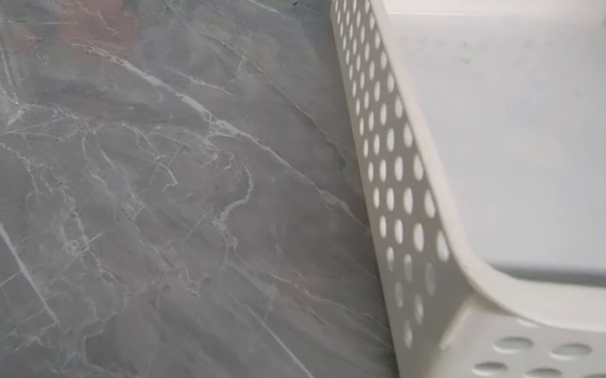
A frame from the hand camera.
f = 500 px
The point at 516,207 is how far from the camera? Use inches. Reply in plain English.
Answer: From where the picture was taken, the point at 516,207 is about 10.2 inches away.
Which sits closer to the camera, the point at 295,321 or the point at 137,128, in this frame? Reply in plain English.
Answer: Between the point at 295,321 and the point at 137,128, the one that comes first in depth is the point at 295,321.
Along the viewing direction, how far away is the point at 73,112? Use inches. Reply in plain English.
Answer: The photo places the point at 73,112 at a depth of 10.9 inches.
